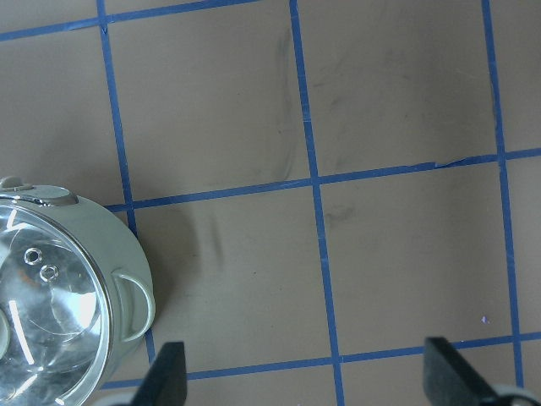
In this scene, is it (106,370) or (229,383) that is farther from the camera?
(229,383)

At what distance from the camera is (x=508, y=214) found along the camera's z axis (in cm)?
49.6

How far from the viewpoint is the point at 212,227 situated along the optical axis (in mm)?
508

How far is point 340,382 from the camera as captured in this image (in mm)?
519

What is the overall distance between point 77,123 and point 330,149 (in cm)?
32.8

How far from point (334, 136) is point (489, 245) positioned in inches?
9.56

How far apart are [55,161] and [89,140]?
5.3 cm

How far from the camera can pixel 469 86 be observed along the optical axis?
486 mm

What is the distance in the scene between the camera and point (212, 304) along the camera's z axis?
1.691 ft

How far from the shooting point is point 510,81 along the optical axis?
0.484 meters

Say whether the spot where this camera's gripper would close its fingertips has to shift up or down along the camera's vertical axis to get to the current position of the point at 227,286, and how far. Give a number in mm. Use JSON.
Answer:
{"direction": "down", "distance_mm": 53}

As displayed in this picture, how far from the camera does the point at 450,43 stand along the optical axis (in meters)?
0.482

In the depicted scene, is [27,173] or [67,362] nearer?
[67,362]

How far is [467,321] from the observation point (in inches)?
20.00

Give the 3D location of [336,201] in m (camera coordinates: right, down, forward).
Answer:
(0.077, 0.002, 0.501)

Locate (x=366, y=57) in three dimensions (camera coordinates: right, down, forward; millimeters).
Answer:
(113, -177, 486)

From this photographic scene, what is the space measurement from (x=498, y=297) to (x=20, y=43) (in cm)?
69.5

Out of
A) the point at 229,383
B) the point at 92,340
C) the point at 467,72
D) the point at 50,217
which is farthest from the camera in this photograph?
the point at 229,383

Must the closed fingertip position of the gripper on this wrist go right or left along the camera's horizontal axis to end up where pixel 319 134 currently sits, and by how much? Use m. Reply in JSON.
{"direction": "right", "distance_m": 0.044}

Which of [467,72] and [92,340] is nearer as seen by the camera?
[92,340]

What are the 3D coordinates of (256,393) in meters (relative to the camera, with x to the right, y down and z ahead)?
(-0.026, 0.259, 0.523)

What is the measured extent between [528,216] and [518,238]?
0.100 ft

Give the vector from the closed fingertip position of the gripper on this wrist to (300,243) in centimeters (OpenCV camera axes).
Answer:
(2.1, -0.5, 34.7)

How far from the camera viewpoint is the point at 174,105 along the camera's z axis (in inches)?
19.58

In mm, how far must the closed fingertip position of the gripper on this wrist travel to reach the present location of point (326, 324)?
373

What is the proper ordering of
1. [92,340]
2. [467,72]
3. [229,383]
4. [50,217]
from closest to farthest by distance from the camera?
[50,217]
[92,340]
[467,72]
[229,383]

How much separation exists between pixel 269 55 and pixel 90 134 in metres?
0.251
